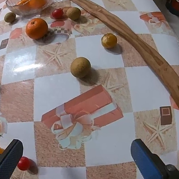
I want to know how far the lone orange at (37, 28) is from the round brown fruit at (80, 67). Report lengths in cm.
It comes to 10.3 cm.
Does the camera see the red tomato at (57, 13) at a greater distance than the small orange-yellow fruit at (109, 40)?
Yes.
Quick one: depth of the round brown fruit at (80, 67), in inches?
The camera is 6.2 in from the round brown fruit at (80, 67).
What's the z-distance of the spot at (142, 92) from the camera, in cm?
It's roughly 16.6 cm from the lens.
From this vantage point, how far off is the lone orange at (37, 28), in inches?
Depth: 7.0 in.
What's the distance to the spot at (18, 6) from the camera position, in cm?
Estimated at 18.0 cm.
